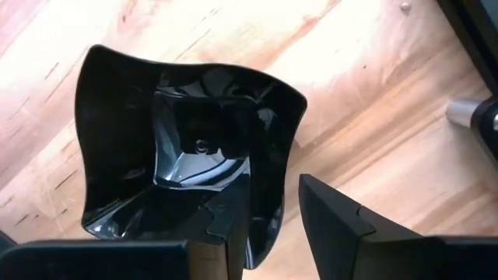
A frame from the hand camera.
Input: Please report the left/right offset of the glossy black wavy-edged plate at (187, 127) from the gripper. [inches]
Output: Left by 1.7 inches
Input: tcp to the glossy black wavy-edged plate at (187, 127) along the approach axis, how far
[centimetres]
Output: 2.7 centimetres
